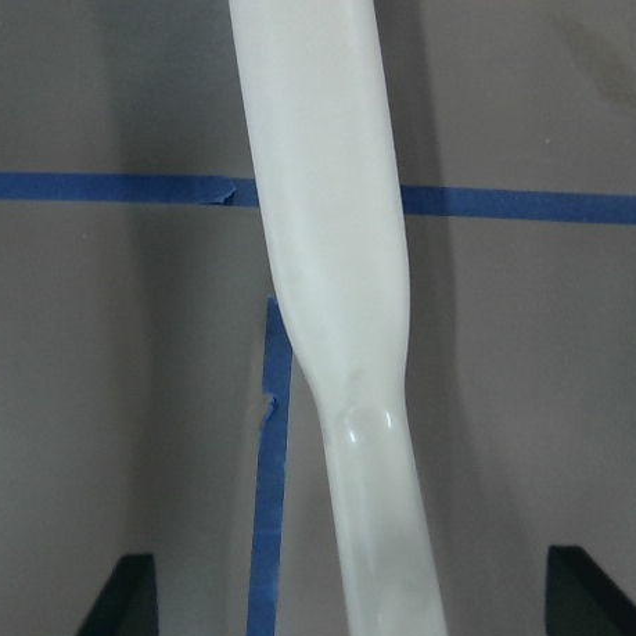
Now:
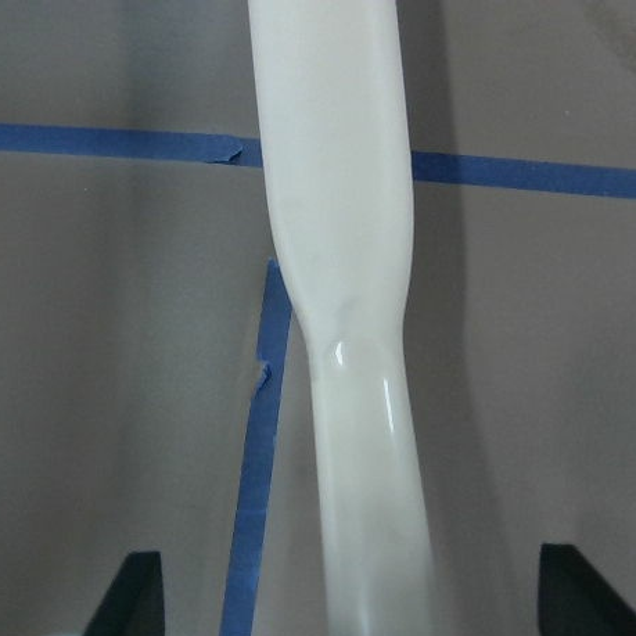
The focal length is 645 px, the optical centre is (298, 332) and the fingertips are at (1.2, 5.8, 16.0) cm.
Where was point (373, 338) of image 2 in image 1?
[380, 406]
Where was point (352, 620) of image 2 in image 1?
out of view
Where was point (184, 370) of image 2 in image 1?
[195, 405]
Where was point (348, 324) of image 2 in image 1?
[356, 395]
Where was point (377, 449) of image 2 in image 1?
[388, 511]
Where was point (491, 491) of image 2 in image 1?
[486, 499]
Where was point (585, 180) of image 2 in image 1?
[565, 207]
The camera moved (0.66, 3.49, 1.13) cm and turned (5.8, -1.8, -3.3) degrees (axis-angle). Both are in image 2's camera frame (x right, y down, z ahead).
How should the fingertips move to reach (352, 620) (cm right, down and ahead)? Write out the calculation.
In image 1: out of view, so can't triangulate
Depth by eye ≈ 15.5 cm
Right of the camera = (x - centre x) * depth / focal length = (352 - 298) * 15.5 / 645 = 1.3 cm
Down from the camera = (y - centre y) * depth / focal length = (620 - 332) * 15.5 / 645 = 6.9 cm
From the fingertips = (right, down, depth) - fingertips = (1.3, 6.9, 15.5) - (1.2, 5.8, 16.0) = (0.1, 1.1, -0.5) cm
If I closed now, would that point be between the fingertips? maybe
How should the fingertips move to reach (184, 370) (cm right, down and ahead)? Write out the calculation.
In image 1: (195, 405)
Lens distortion: small
Corrected for the turn = (195, 405) rotated by (-5.8, 1.8, 3.3) degrees = (208, 466)
Parallax in y = 466 - 370 = 96 px
Pixels from centre = 466 - 332 = 134 px
Depth = (focal length * move down - pixels from centre * move ahead) / parallax = (645 * 3.49 - 134 * 1.13) / 96 = (2251.05 - 151.42) / 96 = 2099.63 / 96 = 21.9 cm
Right of the camera = (x - centre x) * depth / focal length = (184 - 298) * 21.9 / 645 = -3.9 cm
Down from the camera = (y - centre y) * depth / focal length = (370 - 332) * 21.9 / 645 = 1.3 cm
From the fingertips = (right, down, depth) - fingertips = (-3.9, 1.3, 21.9) - (1.2, 5.8, 16.0) = (-5.1, -4.5, 5.9) cm
If I closed now, would that point be between the fingertips? no
